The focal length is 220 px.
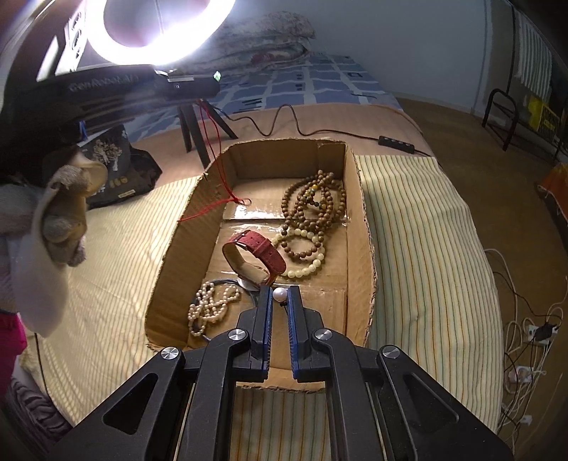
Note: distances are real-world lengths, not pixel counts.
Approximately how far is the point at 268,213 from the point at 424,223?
0.192 m

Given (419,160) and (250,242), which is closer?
(250,242)

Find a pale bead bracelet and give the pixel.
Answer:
(305, 262)

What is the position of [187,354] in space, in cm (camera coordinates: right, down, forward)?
(-3.6, 4.6, 7.0)

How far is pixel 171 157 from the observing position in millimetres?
424

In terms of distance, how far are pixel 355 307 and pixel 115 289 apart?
0.307m

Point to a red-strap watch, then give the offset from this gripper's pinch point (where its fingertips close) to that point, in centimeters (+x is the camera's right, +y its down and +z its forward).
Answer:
(257, 254), offset (-1.8, -2.2, 4.5)

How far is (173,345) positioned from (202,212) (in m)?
0.147

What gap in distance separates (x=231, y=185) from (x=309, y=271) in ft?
0.545

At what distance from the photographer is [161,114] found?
0.737 metres

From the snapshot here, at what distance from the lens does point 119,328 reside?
0.678 feet

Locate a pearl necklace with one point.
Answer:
[211,309]

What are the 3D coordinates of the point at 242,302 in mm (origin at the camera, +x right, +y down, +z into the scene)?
(-36, 65, 205)

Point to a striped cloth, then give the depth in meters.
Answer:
[419,248], 0.209 meters

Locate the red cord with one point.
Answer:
(213, 142)

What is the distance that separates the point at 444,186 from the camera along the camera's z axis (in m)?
0.251

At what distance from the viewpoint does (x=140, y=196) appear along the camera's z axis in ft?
1.167

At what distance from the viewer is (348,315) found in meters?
0.182

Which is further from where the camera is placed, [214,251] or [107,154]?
[107,154]

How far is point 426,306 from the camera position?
0.175 meters

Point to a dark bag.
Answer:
[117, 167]

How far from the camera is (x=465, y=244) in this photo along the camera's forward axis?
201mm

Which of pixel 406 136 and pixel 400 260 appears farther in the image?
pixel 406 136
